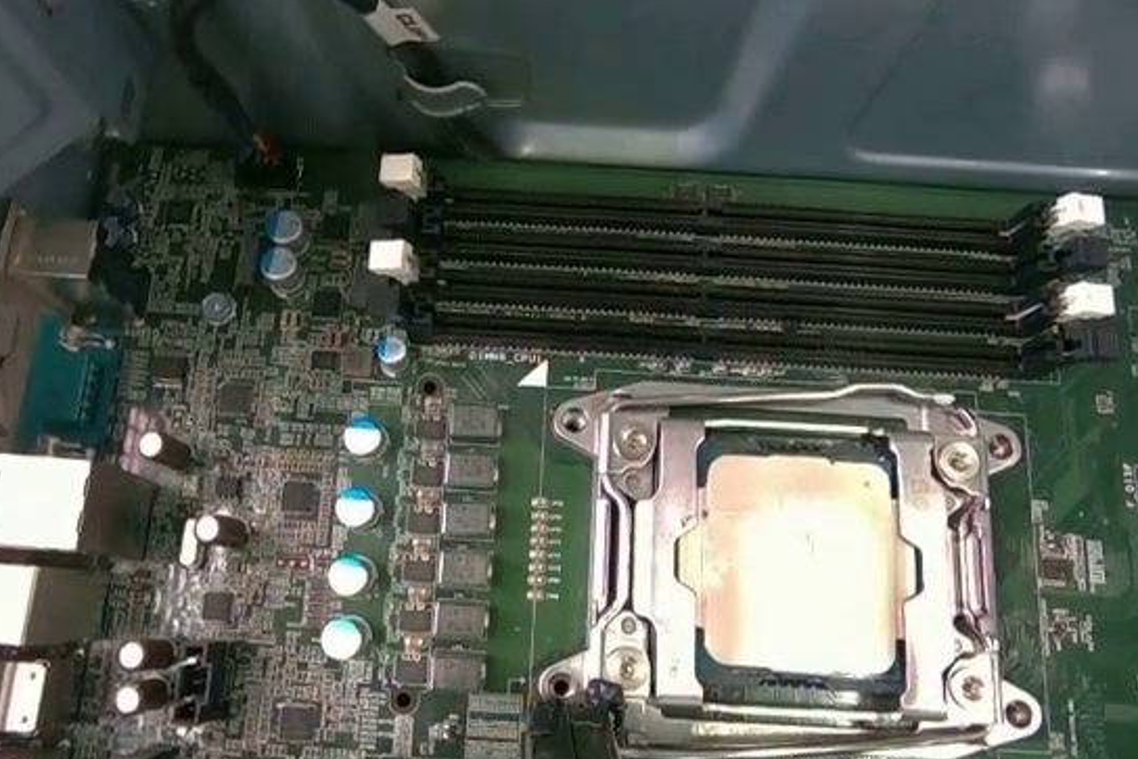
**Question:** What's the camera's distance to the cpu? Measure in inches.
**Answer:** The depth is 6.7 inches.

**Question:** Give me the width of the cpu, please. Measure in inches.
**Answer:** About 1.8 inches.

